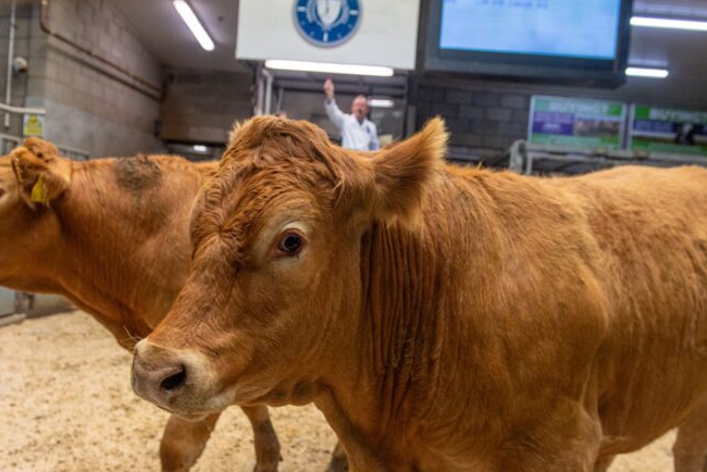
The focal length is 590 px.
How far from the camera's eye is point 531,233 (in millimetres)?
2001

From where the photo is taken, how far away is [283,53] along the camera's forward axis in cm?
625

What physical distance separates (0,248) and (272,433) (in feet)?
6.09

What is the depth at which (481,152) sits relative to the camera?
496 inches

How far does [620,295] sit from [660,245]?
0.48 metres

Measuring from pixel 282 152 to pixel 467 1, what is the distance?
638cm

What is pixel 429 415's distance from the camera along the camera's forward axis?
1774mm

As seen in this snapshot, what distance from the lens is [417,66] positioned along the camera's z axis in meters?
7.95

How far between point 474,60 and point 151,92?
795 centimetres

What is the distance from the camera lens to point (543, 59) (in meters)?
7.26

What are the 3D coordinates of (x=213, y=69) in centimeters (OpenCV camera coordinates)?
(-297, -354, 1282)

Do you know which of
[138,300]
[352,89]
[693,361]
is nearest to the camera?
[693,361]

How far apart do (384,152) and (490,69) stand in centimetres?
599

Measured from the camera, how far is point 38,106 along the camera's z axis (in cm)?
925

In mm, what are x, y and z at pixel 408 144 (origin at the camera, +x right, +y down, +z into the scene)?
(161, -267, 1745)

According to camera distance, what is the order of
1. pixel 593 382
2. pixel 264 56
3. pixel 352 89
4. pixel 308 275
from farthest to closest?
pixel 352 89
pixel 264 56
pixel 593 382
pixel 308 275

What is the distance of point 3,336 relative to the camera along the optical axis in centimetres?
629

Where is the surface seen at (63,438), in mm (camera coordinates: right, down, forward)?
(-1928, 1351, 3913)

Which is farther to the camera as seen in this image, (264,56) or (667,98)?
(667,98)

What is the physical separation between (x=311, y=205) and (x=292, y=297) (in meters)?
0.25

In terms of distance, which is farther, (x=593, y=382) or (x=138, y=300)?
(x=138, y=300)

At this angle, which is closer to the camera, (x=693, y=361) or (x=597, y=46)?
(x=693, y=361)

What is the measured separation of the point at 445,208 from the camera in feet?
6.34
